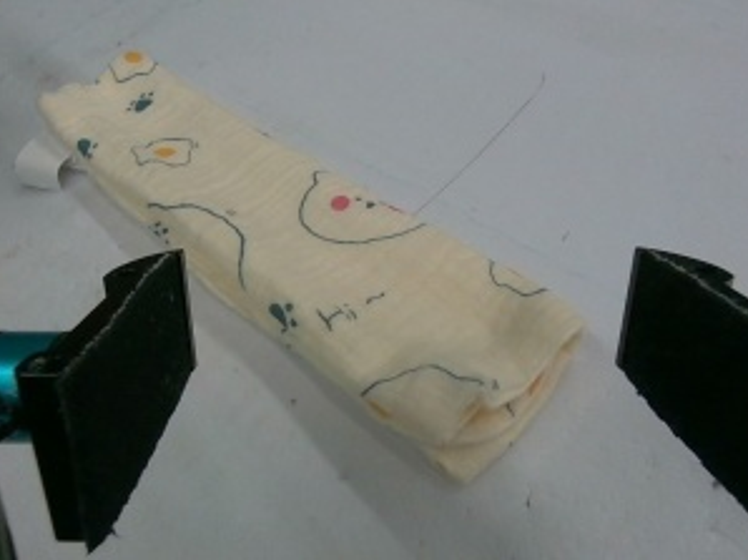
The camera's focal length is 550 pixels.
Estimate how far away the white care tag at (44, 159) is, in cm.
29.8
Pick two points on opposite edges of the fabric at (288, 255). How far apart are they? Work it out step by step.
Actual span: about 6.7 cm
Edge pixels: (242, 315), (345, 182)
Span in the image = sqrt((345 - 242)^2 + (315 - 182)^2) = 168 px
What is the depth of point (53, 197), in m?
0.289
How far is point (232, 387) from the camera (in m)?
0.199
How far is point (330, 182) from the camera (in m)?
0.225
